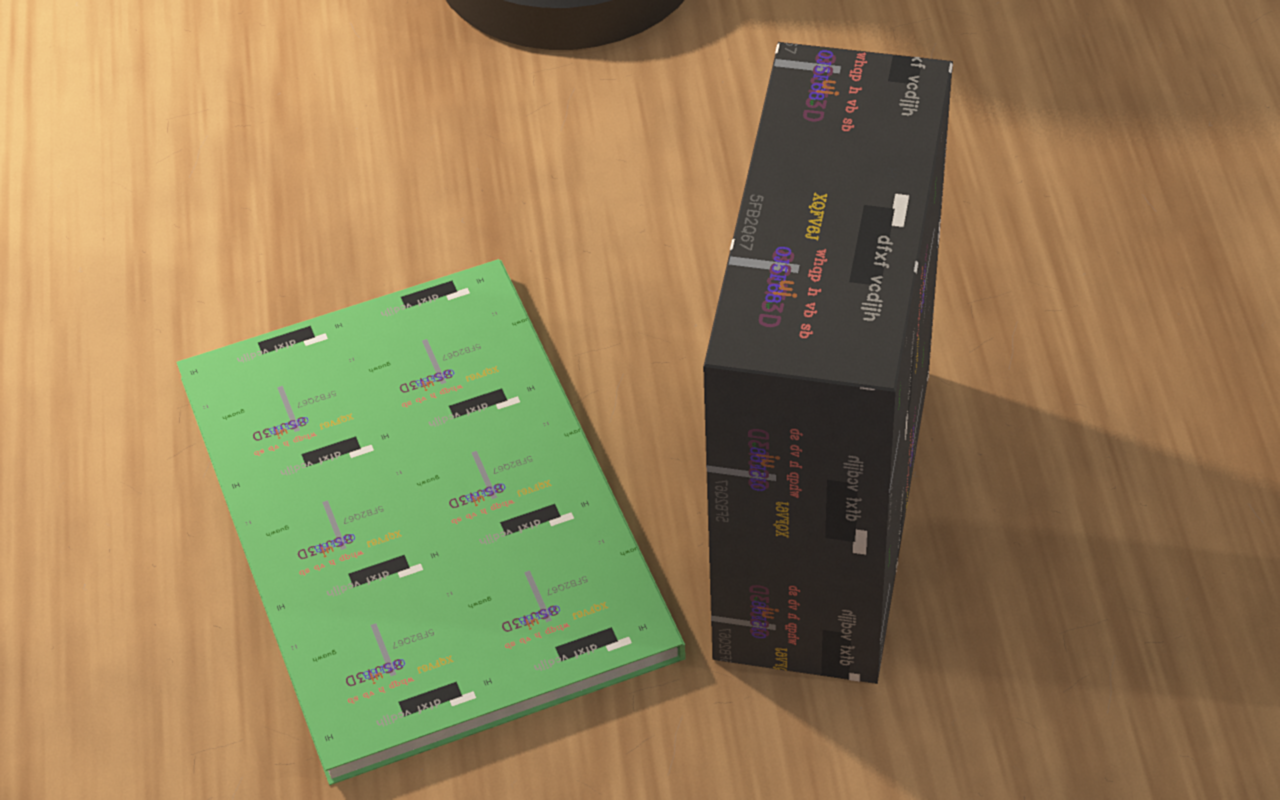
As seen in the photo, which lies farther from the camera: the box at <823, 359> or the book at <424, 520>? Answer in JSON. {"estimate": "book"}
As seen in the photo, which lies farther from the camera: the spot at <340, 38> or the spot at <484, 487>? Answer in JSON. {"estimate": "spot at <340, 38>"}
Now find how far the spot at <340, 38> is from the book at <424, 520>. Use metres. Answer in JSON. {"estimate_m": 0.293}
